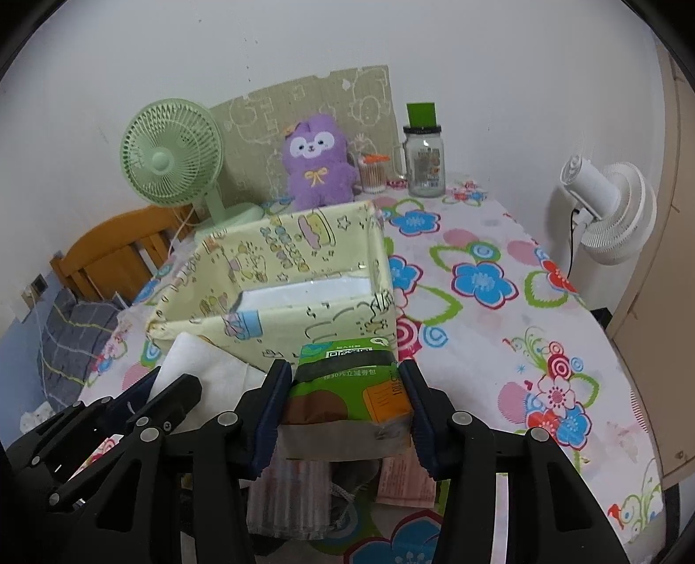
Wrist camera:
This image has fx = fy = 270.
more distant: the surface at 359,260 or the surface at 132,168: the surface at 132,168
depth of the surface at 291,175: 507 mm
the surface at 418,260 distance from lens: 340 mm
